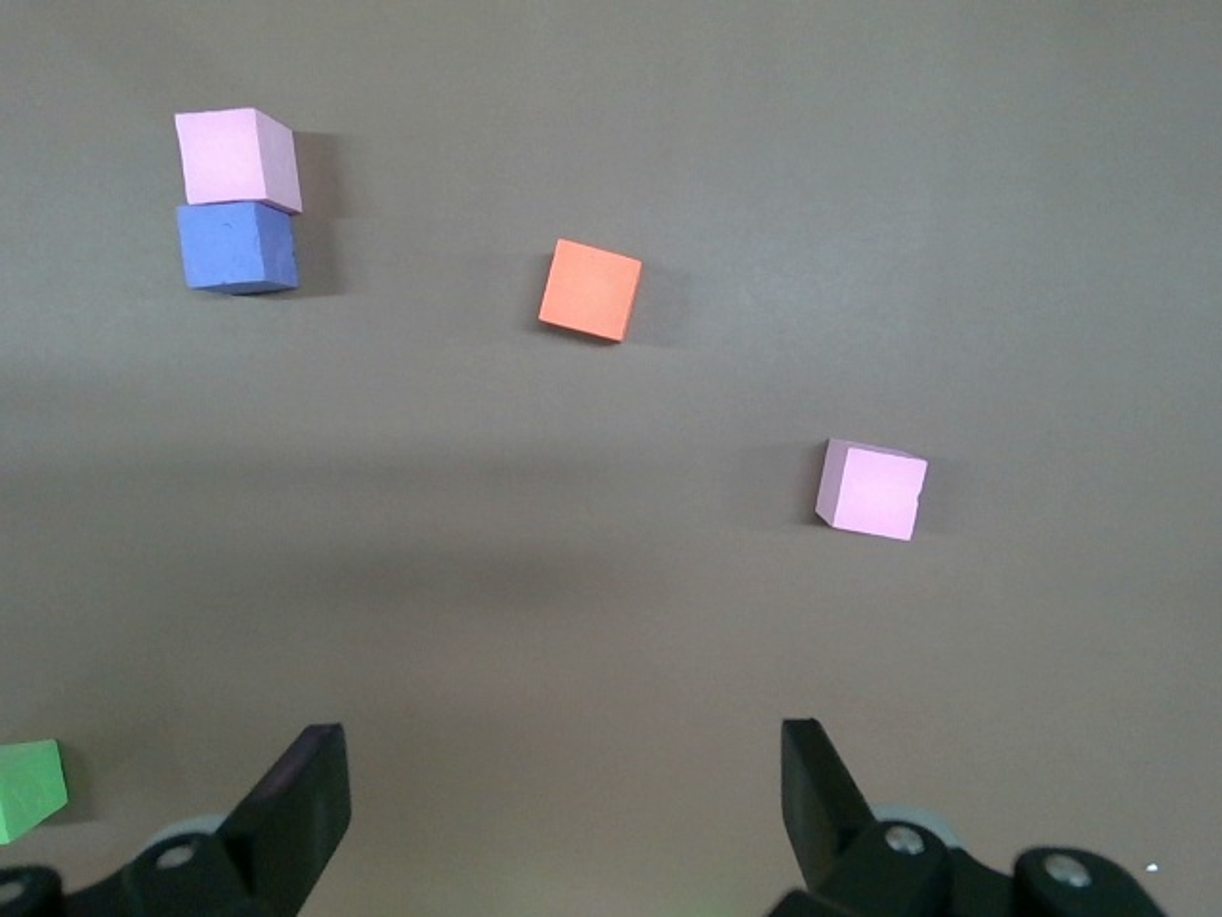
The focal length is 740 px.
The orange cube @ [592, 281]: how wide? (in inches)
Roughly 2.4 inches.
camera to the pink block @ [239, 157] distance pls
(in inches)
Close to 20.6 inches.
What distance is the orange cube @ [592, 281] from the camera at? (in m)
It's roughly 0.531 meters from the lens.
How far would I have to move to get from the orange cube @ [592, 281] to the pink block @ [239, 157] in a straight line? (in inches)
Approximately 10.5 inches.
